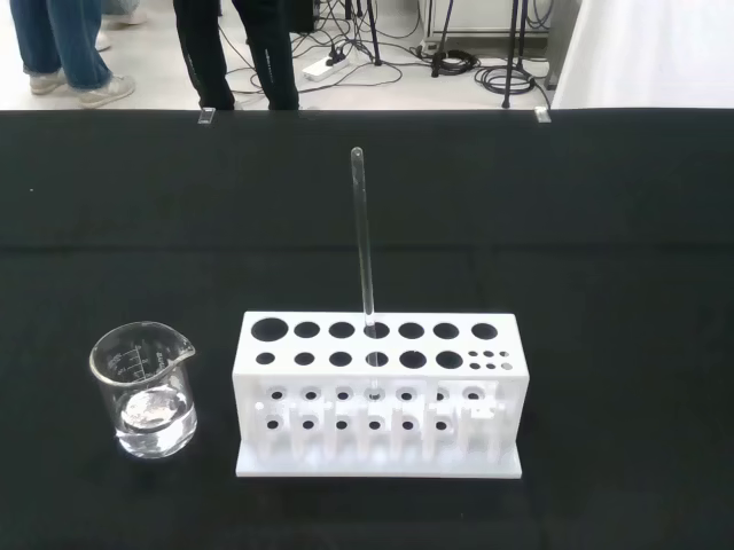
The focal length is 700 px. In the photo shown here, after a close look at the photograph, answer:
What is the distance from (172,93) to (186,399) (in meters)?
2.395

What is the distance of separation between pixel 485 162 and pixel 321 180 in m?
0.225

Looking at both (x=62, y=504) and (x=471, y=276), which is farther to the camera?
(x=471, y=276)

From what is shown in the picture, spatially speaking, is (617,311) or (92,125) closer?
(617,311)

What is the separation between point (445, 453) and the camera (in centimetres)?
57.4

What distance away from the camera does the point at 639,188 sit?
2.963 ft

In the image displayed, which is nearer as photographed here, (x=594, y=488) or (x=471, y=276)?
(x=594, y=488)

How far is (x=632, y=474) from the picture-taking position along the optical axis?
0.573m

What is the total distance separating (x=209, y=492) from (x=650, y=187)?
66.4 centimetres

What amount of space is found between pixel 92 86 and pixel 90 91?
2.0cm

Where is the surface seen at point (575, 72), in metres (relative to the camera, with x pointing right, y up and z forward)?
(0.532, 0.530, 1.834)

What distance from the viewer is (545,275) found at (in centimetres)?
76.7

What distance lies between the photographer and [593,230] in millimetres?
832

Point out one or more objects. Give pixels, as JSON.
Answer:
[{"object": "glass rod", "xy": [362, 242]}]

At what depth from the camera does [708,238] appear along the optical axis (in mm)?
823

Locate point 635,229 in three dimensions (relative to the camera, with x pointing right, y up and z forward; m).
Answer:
(0.314, 0.055, 0.835)

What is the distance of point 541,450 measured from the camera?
0.590m

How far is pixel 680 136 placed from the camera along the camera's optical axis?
3.308 feet
